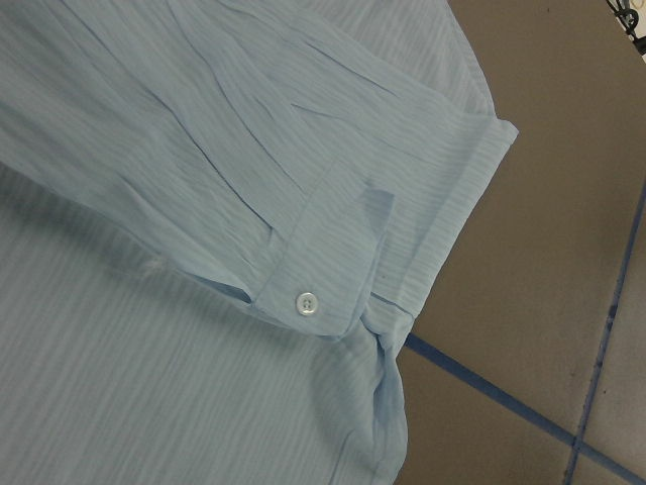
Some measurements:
- Does the surface at (507, 112) appear closer to the camera than the surface at (28, 390) in this picture?
- no
- How far back from the lens is the surface at (302, 349)? Round it. Answer in a sentence.
- Measured from the camera, the surface at (302, 349) is 0.27 meters away.
- How far back from the lens is the surface at (296, 347)? Round it. Tell me briefly.
- The camera depth at the surface at (296, 347) is 0.26 meters.
- In three-dimensional space, how far apart are the surface at (507, 112) and the surface at (258, 330)? Round it. Answer in a sentence.
- The surface at (507, 112) and the surface at (258, 330) are 0.27 meters apart.
- is the camera less than 0.1 meters away from the surface at (78, 171)
- no
- Which has the larger distance to the camera, the surface at (258, 330) or the surface at (83, 167)? Answer in a sentence.
- Between the surface at (258, 330) and the surface at (83, 167), the greater distance from the camera belongs to the surface at (258, 330).
- How far apart are the surface at (78, 171) and the surface at (296, 347) in real space, point to point? Round it. Answer in a sentence.
- distance from the surface at (78, 171) to the surface at (296, 347) is roughly 0.14 meters
